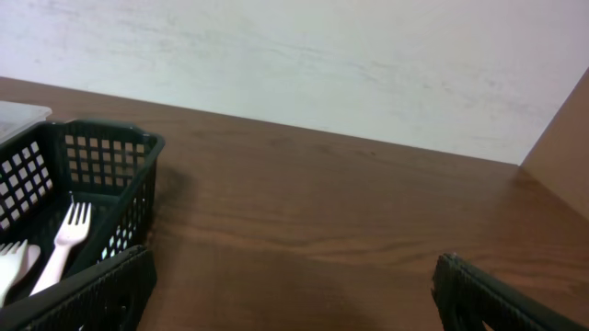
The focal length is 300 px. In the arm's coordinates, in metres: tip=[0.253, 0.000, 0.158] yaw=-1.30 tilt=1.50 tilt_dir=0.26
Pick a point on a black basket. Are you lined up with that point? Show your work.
Black basket: at (92, 157)
Going straight down, the gripper lands: below the picture
Gap right in the picture: about -0.211 m
Gap up in the picture: about 0.224 m
Picture right, in the arm's axes = (cos(yaw), sin(yaw)) = (cos(-1.30), sin(-1.30)) = (0.267, -0.964)
Picture up, in the arm's axes = (-sin(yaw), cos(yaw)) = (0.964, 0.267)
Move = gap right * picture right + gap up * picture up = -0.211 * (0.267, -0.964) + 0.224 * (0.964, 0.267) = (0.160, 0.263) m
New position = tip + move = (0.253, 0.000) + (0.160, 0.263) = (0.413, 0.263) m
Length of the move = sqrt(0.160^2 + 0.263^2) = 0.308 m
Lined up (within 0.02 m)? 0.308 >= 0.02, so no
